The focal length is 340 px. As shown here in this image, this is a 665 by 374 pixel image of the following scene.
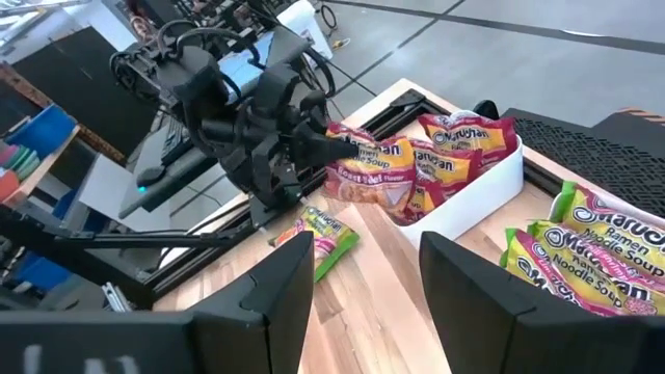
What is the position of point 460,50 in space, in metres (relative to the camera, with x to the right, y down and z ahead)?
(0.910, -1.010, 2.432)

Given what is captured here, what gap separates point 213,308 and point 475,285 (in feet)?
0.170

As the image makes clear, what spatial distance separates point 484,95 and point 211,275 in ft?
6.091

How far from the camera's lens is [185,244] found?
2.337 ft

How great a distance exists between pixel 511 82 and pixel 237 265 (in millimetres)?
1894

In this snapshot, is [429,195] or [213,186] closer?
[429,195]

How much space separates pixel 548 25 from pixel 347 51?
6.425 feet

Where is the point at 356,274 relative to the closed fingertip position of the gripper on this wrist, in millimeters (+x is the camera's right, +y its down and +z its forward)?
(22, 114, 413)

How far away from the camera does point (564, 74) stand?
5.768ft

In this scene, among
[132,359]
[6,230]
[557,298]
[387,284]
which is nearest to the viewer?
[132,359]

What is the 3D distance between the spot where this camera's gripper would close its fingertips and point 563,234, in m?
0.290

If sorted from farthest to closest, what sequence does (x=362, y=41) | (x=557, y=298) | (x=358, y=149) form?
(x=362, y=41)
(x=358, y=149)
(x=557, y=298)

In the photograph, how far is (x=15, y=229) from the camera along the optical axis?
1.860 feet

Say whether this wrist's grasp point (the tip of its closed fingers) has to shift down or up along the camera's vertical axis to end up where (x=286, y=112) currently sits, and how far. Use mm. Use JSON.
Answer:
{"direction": "up", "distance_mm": 114}

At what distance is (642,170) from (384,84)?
2.160 metres

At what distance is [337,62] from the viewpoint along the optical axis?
11.428 feet

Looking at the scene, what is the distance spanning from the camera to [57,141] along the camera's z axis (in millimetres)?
2397

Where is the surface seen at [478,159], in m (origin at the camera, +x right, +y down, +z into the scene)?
(0.188, -0.039, 0.441)

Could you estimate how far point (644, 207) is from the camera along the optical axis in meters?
0.614

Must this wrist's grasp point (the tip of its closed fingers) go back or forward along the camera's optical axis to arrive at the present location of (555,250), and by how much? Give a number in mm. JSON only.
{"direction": "forward", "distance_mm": 209}

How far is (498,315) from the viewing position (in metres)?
0.062

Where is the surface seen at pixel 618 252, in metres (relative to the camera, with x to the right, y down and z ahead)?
(0.246, 0.055, 0.289)

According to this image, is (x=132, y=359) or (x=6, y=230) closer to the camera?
(x=132, y=359)

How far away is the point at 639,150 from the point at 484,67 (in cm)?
165.4

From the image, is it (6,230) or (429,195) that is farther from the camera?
(6,230)

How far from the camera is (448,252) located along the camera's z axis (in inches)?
3.38

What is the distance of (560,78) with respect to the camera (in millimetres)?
1753
